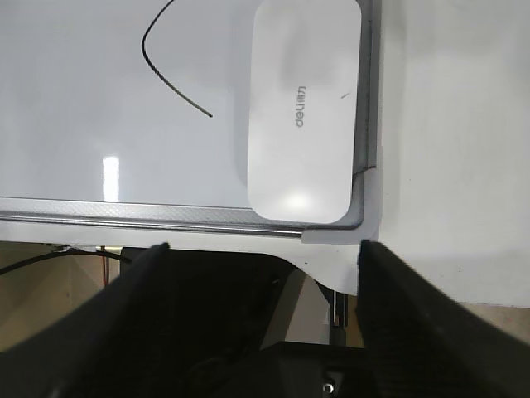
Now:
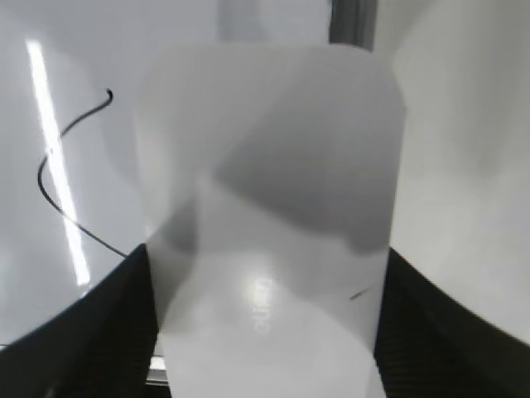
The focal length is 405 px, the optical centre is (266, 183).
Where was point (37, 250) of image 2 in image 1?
[130, 111]
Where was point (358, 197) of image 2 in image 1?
out of view
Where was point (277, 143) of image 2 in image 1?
out of view
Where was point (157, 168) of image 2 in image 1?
out of view
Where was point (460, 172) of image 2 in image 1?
[459, 28]
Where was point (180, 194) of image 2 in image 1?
out of view
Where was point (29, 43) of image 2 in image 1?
out of view
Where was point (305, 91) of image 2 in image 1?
out of view
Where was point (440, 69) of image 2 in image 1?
out of view
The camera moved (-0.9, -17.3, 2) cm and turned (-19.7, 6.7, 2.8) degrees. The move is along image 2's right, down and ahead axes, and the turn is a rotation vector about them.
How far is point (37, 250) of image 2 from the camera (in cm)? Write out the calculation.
Match in image 1: (130, 111)
Lens distortion: small
Without the rotation = (130, 111) rotated by (19.7, -6.7, -2.8) degrees = (44, -48)
Parallax in y = -48 − 250 = -298 px
Pixels from centre = -48 − 183 = -231 px
Depth = (focal length × move down − pixels from centre × move ahead) ÷ parallax = (405 × (-17.3) − (-231) × 2) ÷ (-298) = (-7006.5 − (-462)) ÷ (-298) = -6544.5 ÷ (-298) = 22.0 cm
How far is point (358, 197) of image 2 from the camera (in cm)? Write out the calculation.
Match in image 1: out of view, so can't triangulate
Estimated depth ≈ 10.0 cm
